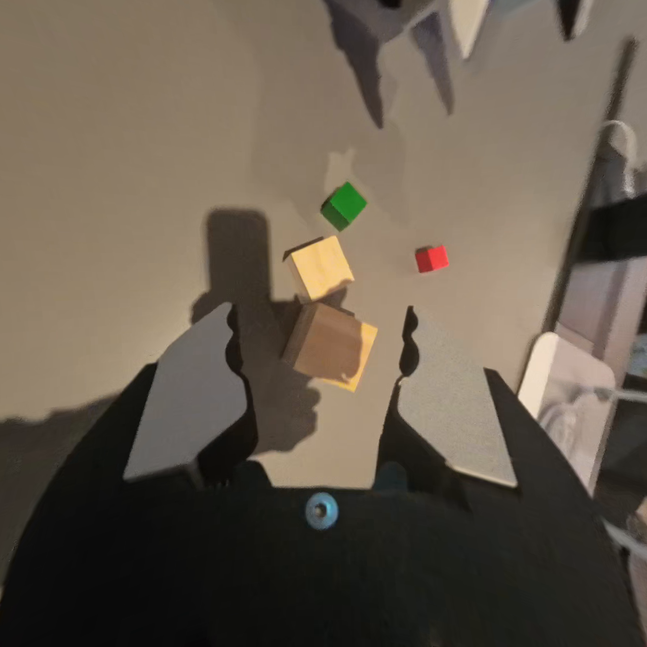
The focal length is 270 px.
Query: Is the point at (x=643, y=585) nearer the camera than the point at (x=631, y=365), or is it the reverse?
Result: the point at (x=643, y=585)
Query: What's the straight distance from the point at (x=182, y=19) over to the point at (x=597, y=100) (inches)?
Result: 19.4 inches
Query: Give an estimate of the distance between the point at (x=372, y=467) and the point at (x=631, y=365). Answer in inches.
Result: 60.9 inches
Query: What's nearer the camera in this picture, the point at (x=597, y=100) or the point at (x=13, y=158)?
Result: the point at (x=13, y=158)
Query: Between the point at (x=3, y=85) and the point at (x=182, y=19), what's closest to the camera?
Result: the point at (x=3, y=85)
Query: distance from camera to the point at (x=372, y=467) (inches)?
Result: 10.5 inches
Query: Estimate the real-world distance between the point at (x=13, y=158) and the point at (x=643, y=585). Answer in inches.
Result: 40.7 inches
